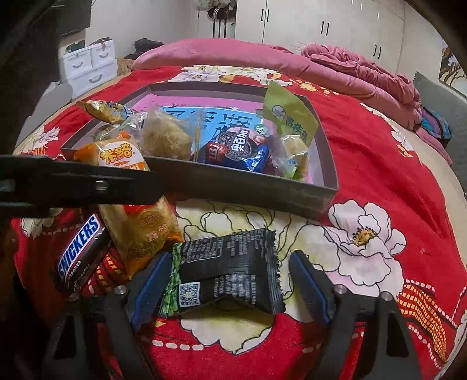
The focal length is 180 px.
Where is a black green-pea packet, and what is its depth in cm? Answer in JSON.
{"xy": [237, 265], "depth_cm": 9.0}
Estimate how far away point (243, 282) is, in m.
0.084
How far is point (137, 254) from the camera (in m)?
0.094
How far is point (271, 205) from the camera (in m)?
0.134
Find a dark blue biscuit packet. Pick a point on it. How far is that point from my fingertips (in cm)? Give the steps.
Where the fingertips would meet: pixel (233, 254), depth ≈ 12.9 cm
Dark blue biscuit packet: pixel (239, 147), depth ≈ 14.5 cm
Ahead = object depth − fingertip depth = 14.5 − 12.9 = 1.6 cm
Right of the fingertips ≈ 0.5 cm
Down from the fingertips ≈ -8.5 cm
Total distance = √(ahead² + right² + down²) = √(1.6² + 0.5² + (-8.5)²) = 8.7 cm
